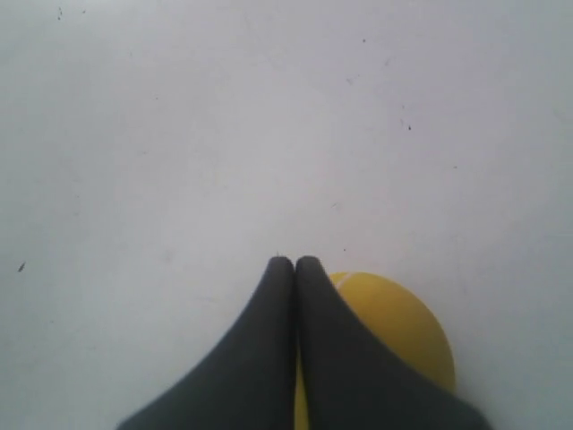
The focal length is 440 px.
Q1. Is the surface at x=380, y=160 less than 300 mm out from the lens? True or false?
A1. True.

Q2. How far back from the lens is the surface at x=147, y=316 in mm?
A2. ~195 mm.

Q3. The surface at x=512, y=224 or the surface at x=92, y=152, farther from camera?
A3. The surface at x=92, y=152.

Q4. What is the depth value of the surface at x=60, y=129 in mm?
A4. ~242 mm.

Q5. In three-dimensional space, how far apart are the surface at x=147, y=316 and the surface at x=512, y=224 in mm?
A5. ~160 mm.

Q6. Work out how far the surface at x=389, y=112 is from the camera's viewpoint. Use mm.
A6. ~209 mm.

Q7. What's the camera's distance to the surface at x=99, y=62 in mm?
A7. ~254 mm.

